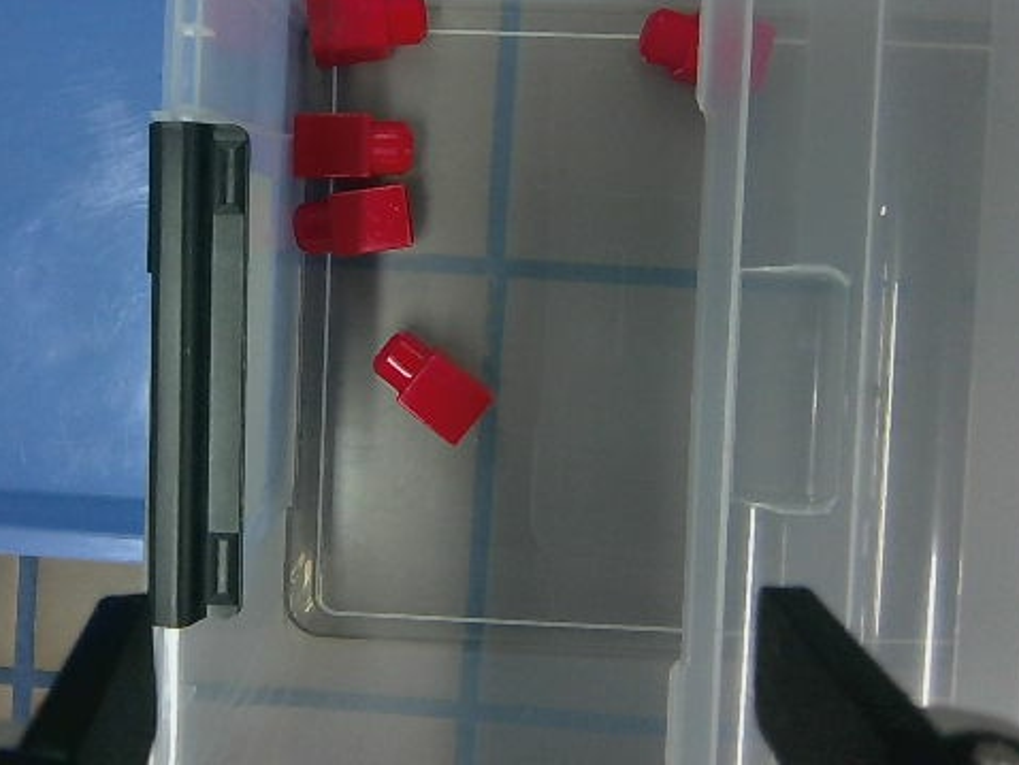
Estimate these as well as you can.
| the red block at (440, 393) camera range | 47.5 centimetres. |
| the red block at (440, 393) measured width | 3.0 centimetres. |
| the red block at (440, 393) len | 5.8 centimetres. |
